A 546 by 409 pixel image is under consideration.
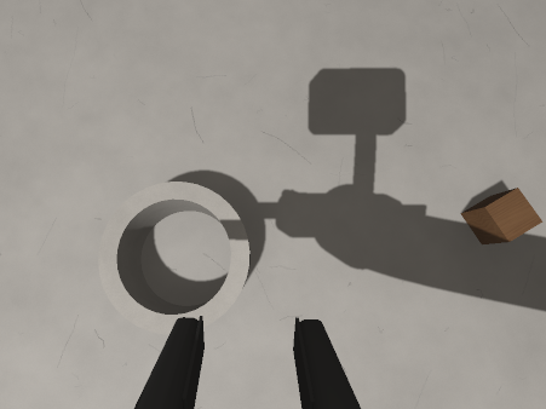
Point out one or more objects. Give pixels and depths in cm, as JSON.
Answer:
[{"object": "cube", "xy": [501, 217], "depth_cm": 25.3}]

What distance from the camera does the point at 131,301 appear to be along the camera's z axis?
0.684ft

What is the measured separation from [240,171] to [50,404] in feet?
0.763

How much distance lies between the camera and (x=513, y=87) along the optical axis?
1.004 feet

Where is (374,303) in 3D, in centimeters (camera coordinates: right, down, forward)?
(7.8, 7.8, 26.5)

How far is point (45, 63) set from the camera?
0.941 feet

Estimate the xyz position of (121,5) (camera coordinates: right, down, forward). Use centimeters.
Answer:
(-13.9, -18.0, 30.1)

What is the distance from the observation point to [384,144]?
290mm

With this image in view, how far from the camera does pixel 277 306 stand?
260mm

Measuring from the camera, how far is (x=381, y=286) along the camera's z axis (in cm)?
26.8

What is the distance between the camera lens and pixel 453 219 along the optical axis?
0.281 m

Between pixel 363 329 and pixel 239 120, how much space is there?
19.7cm

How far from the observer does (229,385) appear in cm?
24.7
